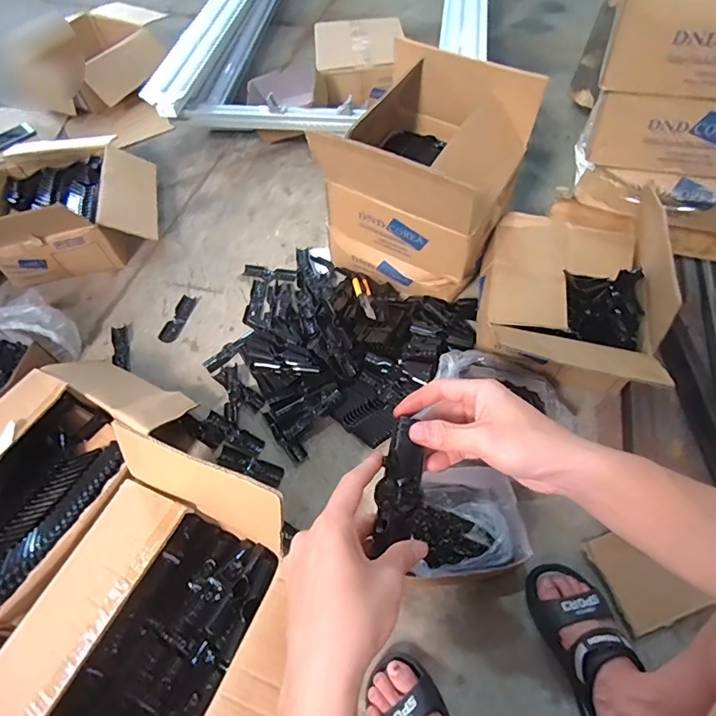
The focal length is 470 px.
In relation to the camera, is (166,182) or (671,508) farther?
(166,182)

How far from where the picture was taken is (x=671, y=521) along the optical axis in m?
0.345

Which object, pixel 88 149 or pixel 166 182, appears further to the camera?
pixel 166 182

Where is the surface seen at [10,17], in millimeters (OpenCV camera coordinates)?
(-1465, -1434, 1985)

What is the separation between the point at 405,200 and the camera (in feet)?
2.666

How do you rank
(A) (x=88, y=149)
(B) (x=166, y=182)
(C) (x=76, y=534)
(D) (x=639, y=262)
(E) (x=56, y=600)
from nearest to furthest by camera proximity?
(E) (x=56, y=600) → (C) (x=76, y=534) → (D) (x=639, y=262) → (A) (x=88, y=149) → (B) (x=166, y=182)

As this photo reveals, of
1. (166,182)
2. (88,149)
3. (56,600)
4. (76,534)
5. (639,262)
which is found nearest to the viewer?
(56,600)

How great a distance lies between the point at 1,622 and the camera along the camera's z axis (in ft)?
2.095

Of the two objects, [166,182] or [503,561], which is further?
[166,182]

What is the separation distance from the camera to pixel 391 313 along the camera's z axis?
38.69 inches

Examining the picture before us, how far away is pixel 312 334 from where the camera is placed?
95.9 cm

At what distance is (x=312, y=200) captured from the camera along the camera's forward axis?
1.242 m

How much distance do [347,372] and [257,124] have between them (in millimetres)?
803

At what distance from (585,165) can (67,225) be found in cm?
108.2

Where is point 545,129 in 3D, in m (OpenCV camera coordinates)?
(0.544, -0.662, 1.365)

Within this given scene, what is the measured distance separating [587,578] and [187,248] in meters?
1.108

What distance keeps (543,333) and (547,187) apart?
0.576m

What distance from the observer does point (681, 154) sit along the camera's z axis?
0.793 metres

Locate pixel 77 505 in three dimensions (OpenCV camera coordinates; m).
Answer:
(-0.461, 0.243, 0.775)

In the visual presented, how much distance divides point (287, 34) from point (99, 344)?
1471 mm

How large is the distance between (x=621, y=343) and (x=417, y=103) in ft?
2.030

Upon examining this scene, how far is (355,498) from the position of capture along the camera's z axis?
352 millimetres

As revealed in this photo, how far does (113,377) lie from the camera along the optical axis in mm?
906
